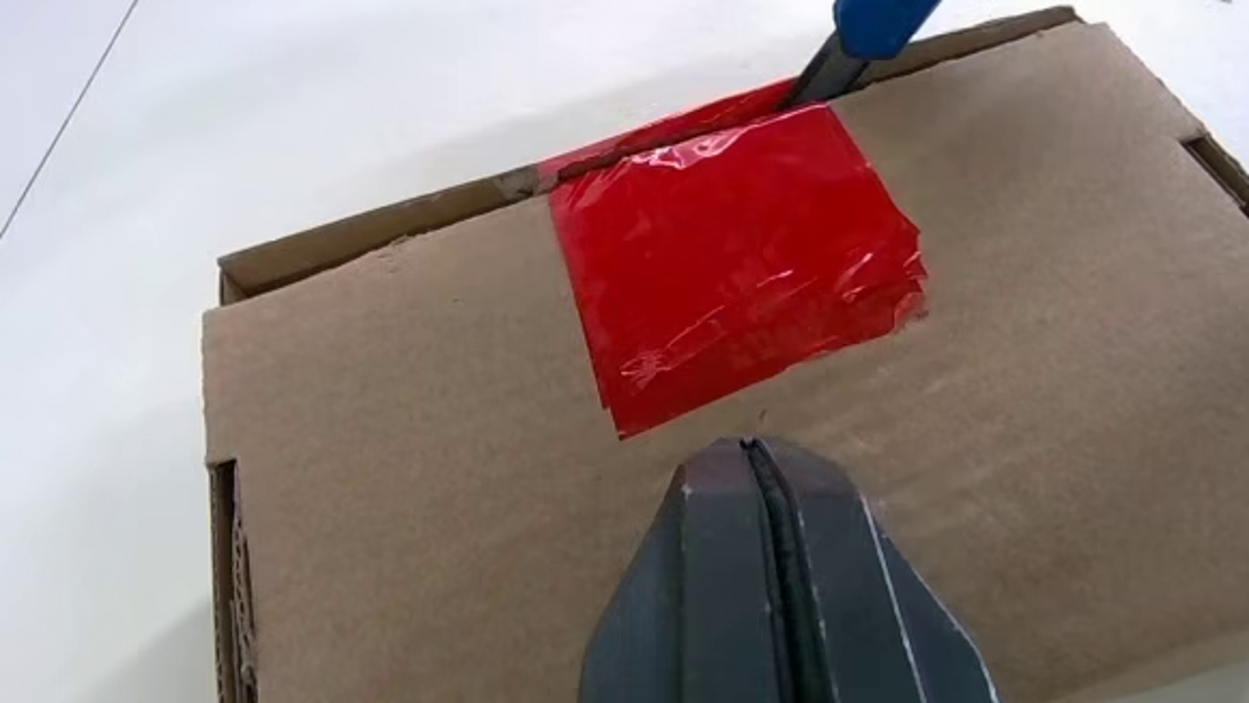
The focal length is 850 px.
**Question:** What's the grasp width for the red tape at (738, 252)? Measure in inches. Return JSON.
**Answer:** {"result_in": 1.8}

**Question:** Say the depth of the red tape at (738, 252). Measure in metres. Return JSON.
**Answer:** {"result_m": 0.119}

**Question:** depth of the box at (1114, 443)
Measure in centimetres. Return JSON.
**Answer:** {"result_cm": 10.1}

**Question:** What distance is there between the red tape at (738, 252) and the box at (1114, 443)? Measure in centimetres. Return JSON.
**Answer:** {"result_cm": 5.4}

